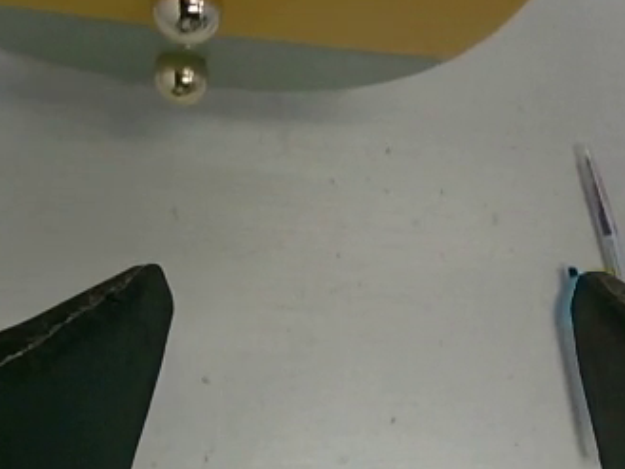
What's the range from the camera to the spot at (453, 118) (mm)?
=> 397mm
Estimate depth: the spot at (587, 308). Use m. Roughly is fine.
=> 0.14m
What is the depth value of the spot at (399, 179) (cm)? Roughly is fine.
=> 39cm
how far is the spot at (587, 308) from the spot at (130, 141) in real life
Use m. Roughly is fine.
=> 0.28m
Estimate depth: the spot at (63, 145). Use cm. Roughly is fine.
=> 36cm
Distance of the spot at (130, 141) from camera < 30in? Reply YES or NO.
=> YES
